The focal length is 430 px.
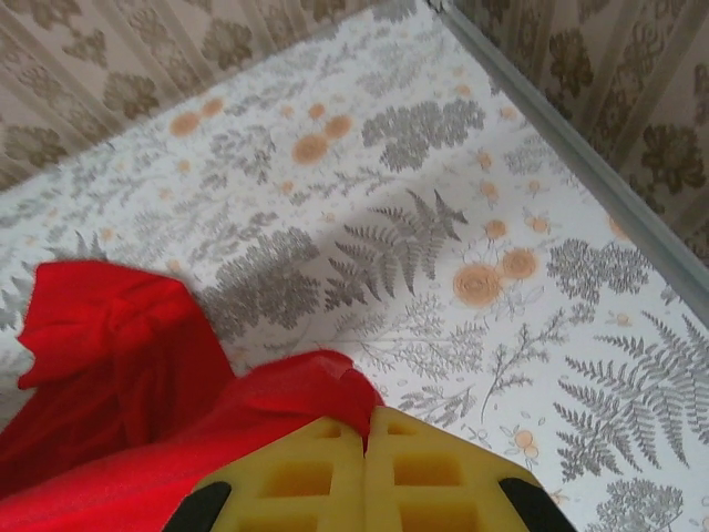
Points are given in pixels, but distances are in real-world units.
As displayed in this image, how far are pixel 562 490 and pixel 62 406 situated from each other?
433 mm

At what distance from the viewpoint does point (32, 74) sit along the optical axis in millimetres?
487

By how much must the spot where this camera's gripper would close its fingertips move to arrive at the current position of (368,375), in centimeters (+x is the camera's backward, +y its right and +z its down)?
(-27.6, 0.8, 5.8)

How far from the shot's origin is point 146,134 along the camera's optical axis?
0.549 metres

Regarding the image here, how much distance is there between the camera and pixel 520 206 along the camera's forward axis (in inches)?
15.78

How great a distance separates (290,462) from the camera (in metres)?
0.071

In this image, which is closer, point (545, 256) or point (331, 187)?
point (545, 256)

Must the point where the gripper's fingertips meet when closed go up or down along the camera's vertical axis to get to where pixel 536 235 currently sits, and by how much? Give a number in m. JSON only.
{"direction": "up", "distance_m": 0.063}

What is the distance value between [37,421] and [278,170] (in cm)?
33.9

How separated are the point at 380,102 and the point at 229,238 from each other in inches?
8.89

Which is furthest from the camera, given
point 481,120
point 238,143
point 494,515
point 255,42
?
point 255,42

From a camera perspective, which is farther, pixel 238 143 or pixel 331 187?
pixel 238 143

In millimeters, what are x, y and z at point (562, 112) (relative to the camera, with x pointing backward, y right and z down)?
(-479, 228, -171)

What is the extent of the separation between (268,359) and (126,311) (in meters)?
0.153

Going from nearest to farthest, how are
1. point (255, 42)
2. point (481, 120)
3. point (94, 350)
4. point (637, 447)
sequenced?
point (637, 447)
point (94, 350)
point (481, 120)
point (255, 42)

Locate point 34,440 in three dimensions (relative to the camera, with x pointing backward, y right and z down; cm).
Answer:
(-38.8, -29.3, 15.8)

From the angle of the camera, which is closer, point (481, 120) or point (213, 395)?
point (213, 395)

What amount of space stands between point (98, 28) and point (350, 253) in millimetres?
384

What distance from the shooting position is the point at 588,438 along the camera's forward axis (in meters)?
0.316

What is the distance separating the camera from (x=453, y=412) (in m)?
0.342

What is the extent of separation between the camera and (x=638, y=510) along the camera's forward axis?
29.3cm

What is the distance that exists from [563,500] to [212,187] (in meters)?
0.443

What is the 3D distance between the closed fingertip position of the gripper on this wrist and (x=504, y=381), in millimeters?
281

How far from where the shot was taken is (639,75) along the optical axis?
35.2 cm

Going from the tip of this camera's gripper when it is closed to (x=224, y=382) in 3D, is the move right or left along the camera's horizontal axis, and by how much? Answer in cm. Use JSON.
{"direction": "left", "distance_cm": 12.1}

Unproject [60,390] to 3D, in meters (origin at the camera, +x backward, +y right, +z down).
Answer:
(-0.410, -0.285, 0.120)

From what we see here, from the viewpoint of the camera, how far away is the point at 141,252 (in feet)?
1.554
